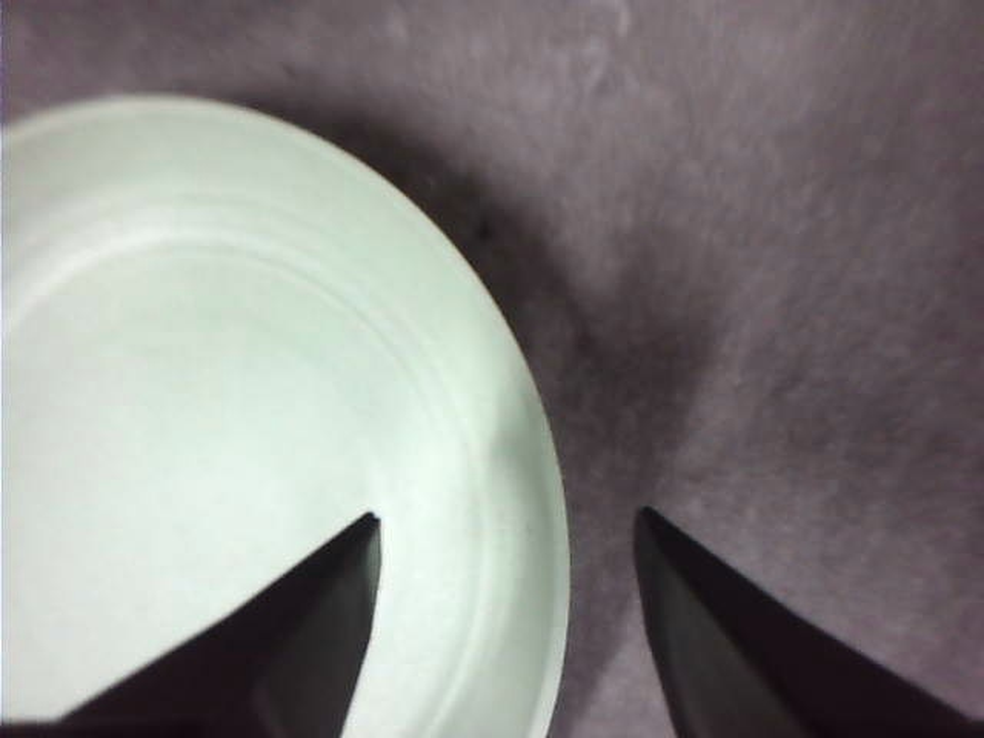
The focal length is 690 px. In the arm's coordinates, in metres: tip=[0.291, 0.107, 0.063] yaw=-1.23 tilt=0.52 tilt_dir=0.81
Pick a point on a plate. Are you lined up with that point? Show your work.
Plate: pixel (254, 352)
Where the gripper would land: (530, 520)
Error right in the picture ≈ -0.074 m
Error up in the picture ≈ 0.037 m
Picture right, in the arm's axes = (cos(yaw), sin(yaw)) = (cos(-1.23), sin(-1.23)) = (0.334, -0.942)
Picture up, in the arm's axes = (-sin(yaw), cos(yaw)) = (0.942, 0.334)
Move = error right * picture right + error up * picture up = -0.074 * (0.334, -0.942) + 0.037 * (0.942, 0.334) = (0.010, 0.082) m
New position = tip + move = (0.291, 0.107) + (0.010, 0.082) = (0.301, 0.189) m
Distance to move = sqrt(0.010^2 + 0.082^2) = 0.083 m
Lined up (within 0.02 m)? 0.083 >= 0.02, so no
